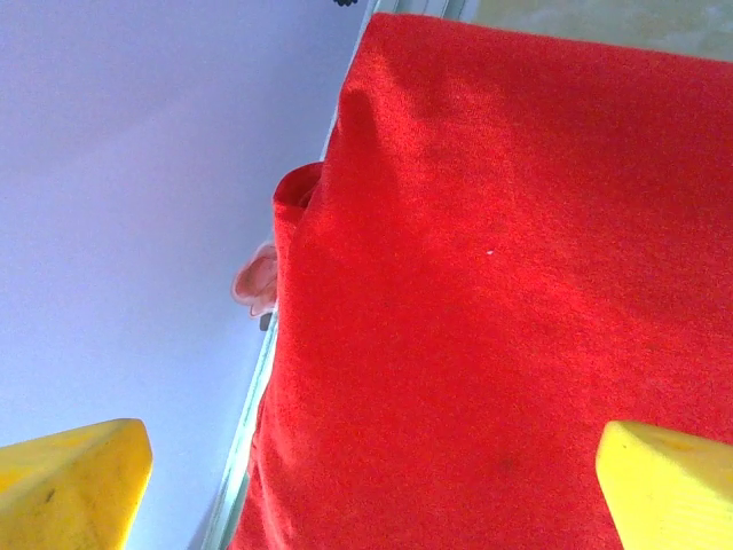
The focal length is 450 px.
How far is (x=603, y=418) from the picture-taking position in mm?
141

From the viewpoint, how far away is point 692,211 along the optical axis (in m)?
0.122

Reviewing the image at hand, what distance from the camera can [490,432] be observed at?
15.4 centimetres

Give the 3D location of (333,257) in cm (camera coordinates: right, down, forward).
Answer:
(-1.3, -0.7, 17.3)

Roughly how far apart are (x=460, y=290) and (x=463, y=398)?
0.124 feet

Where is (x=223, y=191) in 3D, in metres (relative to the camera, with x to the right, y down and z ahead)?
(-0.067, -0.039, 0.212)

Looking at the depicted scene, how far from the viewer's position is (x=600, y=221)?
13.4 centimetres

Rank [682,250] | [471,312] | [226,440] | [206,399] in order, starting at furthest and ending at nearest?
[226,440], [206,399], [471,312], [682,250]

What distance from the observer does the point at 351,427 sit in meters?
0.174

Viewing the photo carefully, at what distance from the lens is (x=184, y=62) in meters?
0.164

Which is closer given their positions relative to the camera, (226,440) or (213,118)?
(213,118)

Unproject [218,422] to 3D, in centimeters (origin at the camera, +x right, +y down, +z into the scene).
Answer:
(-10.2, 10.2, 30.9)

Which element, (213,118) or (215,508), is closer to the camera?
(213,118)

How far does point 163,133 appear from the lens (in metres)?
0.170

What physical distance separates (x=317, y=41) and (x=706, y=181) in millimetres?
180

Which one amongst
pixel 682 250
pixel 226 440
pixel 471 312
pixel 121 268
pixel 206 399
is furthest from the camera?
pixel 226 440

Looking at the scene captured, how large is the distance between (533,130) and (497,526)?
0.440ft

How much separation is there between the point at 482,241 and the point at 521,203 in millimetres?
17

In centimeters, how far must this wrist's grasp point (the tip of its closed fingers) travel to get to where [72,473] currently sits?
5.4

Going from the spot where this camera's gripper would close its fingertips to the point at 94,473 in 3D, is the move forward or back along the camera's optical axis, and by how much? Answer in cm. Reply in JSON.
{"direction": "back", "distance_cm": 1.8}

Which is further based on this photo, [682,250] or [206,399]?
[206,399]

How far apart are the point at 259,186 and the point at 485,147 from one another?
0.420ft

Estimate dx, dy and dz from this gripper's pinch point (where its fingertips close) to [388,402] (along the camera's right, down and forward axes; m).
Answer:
(0.007, 0.018, 0.073)

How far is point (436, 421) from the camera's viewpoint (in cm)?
16.2

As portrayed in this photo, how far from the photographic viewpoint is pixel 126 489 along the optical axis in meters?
0.086

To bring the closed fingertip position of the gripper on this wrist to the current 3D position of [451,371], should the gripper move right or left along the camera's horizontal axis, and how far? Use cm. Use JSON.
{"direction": "right", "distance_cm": 2.9}
